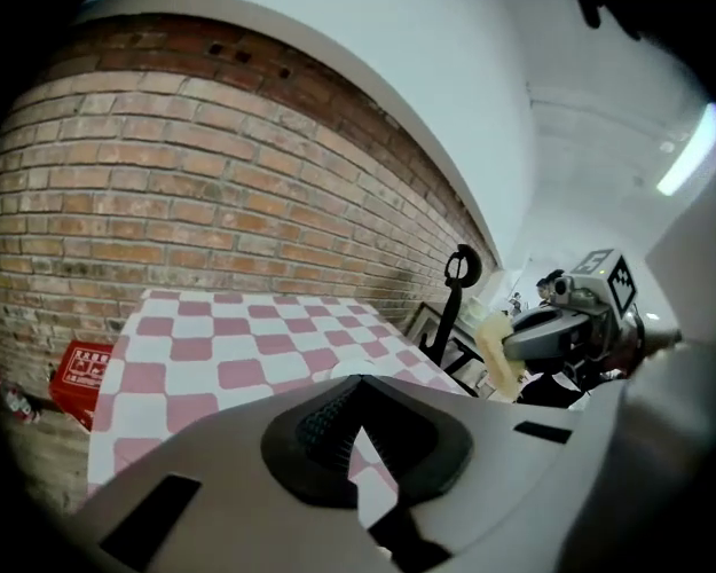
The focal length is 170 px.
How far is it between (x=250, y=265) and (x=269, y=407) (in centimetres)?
50.8

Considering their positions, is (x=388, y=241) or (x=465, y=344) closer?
(x=388, y=241)

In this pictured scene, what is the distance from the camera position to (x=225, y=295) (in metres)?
0.445

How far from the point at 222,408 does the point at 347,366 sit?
272 millimetres

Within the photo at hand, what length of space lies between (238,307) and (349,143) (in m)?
0.586

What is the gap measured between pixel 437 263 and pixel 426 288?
0.191 m

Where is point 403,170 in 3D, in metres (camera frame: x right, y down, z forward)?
(0.180, -0.459, 0.601)

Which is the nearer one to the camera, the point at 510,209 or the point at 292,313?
the point at 292,313

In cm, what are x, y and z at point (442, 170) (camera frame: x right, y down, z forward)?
(36.7, -50.7, 63.1)

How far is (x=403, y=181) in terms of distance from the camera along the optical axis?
629 millimetres

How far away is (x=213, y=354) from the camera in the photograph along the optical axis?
0.272 metres

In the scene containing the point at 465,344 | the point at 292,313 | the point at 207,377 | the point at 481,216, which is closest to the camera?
the point at 207,377

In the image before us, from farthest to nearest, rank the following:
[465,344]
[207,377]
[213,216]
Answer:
1. [465,344]
2. [213,216]
3. [207,377]

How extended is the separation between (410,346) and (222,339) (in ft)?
1.862

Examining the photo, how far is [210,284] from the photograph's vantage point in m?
0.417

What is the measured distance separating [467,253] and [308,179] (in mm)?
626

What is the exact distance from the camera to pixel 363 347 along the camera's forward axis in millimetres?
492

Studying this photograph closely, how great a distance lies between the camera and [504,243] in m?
1.497

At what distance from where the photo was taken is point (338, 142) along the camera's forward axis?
0.432 meters

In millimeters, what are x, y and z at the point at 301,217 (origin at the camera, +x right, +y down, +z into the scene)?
(-169, -210, 491)

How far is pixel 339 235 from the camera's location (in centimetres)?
59.6

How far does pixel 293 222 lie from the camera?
489 mm

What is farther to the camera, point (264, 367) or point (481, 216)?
point (481, 216)
